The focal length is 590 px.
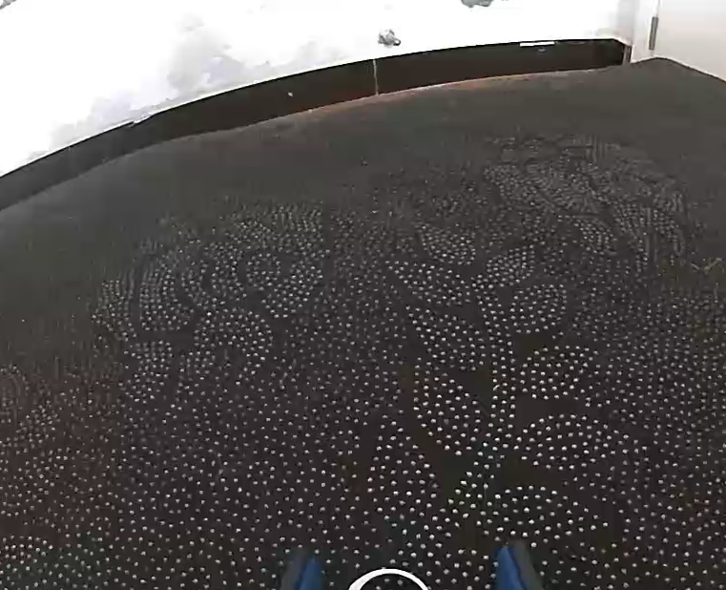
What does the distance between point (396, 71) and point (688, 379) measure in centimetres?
147.2

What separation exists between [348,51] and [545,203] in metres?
1.34

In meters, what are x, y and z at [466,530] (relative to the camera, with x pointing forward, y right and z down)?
(0.124, 0.024, 0.053)

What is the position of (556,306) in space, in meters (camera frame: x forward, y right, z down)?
(0.178, 0.061, 0.002)

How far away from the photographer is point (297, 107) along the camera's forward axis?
1459mm

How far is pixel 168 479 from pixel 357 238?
0.11 metres

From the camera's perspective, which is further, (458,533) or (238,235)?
(238,235)

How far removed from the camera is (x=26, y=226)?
0.875 ft

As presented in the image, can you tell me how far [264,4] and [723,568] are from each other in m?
1.45

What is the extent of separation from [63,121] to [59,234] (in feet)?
4.03

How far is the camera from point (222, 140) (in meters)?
0.30

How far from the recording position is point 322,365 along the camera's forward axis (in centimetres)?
16.8

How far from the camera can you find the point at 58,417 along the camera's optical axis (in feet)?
0.54

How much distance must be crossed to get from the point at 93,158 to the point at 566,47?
1333 mm

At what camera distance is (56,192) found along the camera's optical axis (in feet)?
0.96

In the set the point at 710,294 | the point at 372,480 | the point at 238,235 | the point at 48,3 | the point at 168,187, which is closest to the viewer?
the point at 372,480

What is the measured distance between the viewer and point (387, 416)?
0.15 metres

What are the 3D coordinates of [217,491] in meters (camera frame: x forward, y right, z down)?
(0.138, -0.037, 0.048)

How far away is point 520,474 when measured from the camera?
0.13m

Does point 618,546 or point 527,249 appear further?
point 527,249

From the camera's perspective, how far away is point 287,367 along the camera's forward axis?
0.555ft

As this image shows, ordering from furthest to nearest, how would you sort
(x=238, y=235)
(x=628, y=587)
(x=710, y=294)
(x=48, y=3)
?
(x=48, y=3) → (x=238, y=235) → (x=710, y=294) → (x=628, y=587)

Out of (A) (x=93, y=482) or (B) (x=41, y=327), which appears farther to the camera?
(B) (x=41, y=327)
